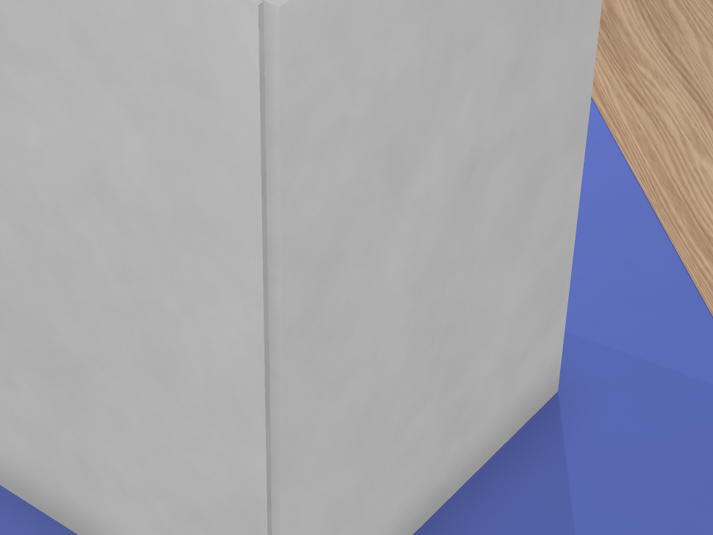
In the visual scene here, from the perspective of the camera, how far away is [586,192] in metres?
1.471

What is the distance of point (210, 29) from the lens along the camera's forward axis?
0.879 m

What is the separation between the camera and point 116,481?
1.139 meters

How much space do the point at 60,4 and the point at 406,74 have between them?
17.0 cm

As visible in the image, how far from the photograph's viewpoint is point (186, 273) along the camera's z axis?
98.8 centimetres

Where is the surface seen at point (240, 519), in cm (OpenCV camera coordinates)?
(-6.3, 13.7, 107.6)

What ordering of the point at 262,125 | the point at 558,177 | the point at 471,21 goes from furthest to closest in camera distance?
the point at 558,177 > the point at 471,21 > the point at 262,125

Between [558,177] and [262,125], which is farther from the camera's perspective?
[558,177]

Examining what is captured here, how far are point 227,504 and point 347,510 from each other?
0.253 ft

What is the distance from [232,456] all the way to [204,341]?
7.5cm

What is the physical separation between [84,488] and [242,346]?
22.5cm

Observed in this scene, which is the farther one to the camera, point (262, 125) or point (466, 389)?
point (466, 389)

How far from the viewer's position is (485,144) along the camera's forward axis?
106.6 cm

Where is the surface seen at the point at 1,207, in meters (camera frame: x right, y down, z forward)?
(-0.192, -0.032, 1.065)

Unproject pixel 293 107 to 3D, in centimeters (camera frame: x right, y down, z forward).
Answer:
(-2.8, -7.2, 89.2)

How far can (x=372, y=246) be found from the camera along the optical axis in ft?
3.309

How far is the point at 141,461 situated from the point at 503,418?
25.5 cm

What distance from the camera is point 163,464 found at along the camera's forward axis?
1.097m

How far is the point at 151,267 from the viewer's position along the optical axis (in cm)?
100.5

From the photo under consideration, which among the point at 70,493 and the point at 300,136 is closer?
the point at 300,136

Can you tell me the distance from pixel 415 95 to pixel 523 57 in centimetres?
10.5

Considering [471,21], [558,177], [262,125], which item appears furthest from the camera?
[558,177]

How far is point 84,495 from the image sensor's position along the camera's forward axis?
1172 millimetres
